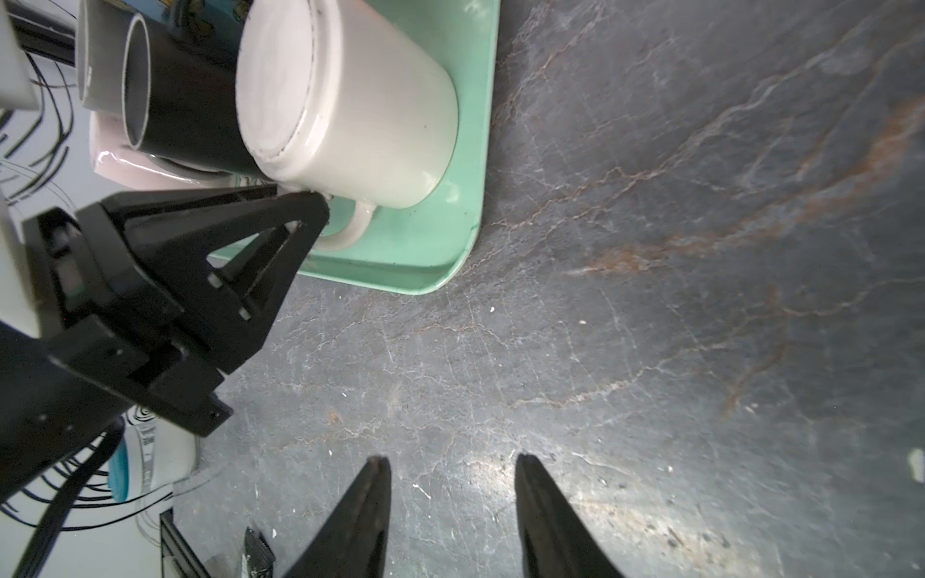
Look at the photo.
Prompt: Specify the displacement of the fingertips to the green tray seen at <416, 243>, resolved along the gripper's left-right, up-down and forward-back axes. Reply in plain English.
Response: My fingers reach the green tray once I move 2.5 cm to the left, 2.1 cm up and 12.8 cm forward.

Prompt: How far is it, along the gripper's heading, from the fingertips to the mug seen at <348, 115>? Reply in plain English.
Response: To be level with the mug seen at <348, 115>, the gripper must still advance 8.4 cm.

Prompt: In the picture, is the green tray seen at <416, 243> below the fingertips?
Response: No.

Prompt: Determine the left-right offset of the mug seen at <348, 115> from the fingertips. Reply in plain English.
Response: The left/right displacement of the mug seen at <348, 115> relative to the tool tip is 4.4 cm to the left.

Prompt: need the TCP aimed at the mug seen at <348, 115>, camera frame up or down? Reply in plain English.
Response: In this camera frame, the fingers aim at the mug seen at <348, 115> once they move up.

